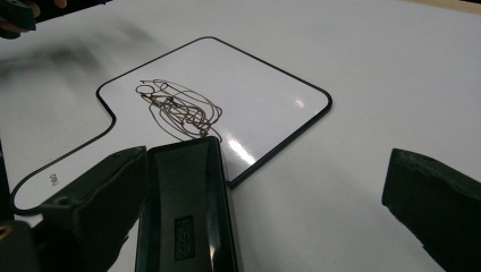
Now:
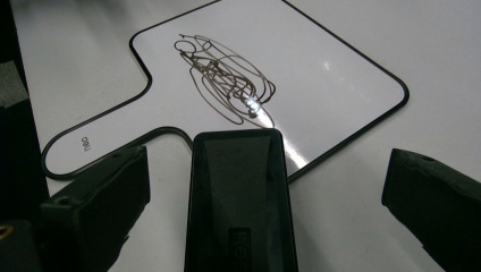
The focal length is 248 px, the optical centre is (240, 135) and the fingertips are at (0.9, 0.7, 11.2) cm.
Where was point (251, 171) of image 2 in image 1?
[192, 171]
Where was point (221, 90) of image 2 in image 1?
[176, 118]
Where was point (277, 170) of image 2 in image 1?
[214, 167]
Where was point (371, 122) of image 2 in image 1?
[303, 126]
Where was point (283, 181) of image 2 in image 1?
[219, 175]
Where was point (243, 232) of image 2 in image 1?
[187, 219]
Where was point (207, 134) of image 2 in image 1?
[156, 148]
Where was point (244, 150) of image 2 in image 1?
[187, 155]
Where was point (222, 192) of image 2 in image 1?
[169, 190]
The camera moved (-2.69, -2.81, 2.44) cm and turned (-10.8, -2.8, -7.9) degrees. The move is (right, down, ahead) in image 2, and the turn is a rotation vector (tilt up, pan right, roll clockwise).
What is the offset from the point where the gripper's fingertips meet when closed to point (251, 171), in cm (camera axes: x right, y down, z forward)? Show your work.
Match in image 1: (192, 171)
Lens distortion: small
Without the rotation = (192, 171) rotated by (10.8, 2.8, 7.9) degrees = (204, 118)
Shift in y = 118 - 171 = -53 px
Pixels from centre = 118 - 135 = -17 px
Depth = (focal length * move down - pixels from centre * move ahead) / shift = (248 * (-2.81) - (-17) * 2.44) / (-53) = (-696.88 - (-41.48)) / (-53) = -655.4 / (-53) = 12.4 cm
Right of the camera = (x - centre x) * depth / focal length = (251 - 240) * 12.4 / 248 = 0.6 cm
Down from the camera = (y - centre y) * depth / focal length = (171 - 135) * 12.4 / 248 = 1.8 cm
From the fingertips = (right, down, depth) - fingertips = (0.6, 1.8, 12.4) - (0.9, 0.7, 11.2) = (-0.3, 1.1, 1.2) cm
Between the fingers? maybe
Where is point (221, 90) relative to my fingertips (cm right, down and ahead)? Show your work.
Match in image 1: (176, 118)
Lens distortion: small
Without the rotation = (176, 118) rotated by (10.8, 2.8, 7.9) degrees = (193, 62)
Shift in x = 193 - 221 = -28 px
Pixels from centre = 193 - 240 = -47 px
Depth = (focal length * move right - pixels from centre * move ahead) / shift = (248 * (-2.69) - (-47) * 2.44) / (-28) = (-667.12 - (-114.68)) / (-28) = -552.44 / (-28) = 19.7 cm
Right of the camera = (x - centre x) * depth / focal length = (221 - 240) * 19.7 / 248 = -1.5 cm
Down from the camera = (y - centre y) * depth / focal length = (90 - 135) * 19.7 / 248 = -3.6 cm
From the fingertips = (right, down, depth) - fingertips = (-1.5, -3.6, 19.7) - (0.9, 0.7, 11.2) = (-2.4, -4.3, 8.5) cm
Between the fingers? no
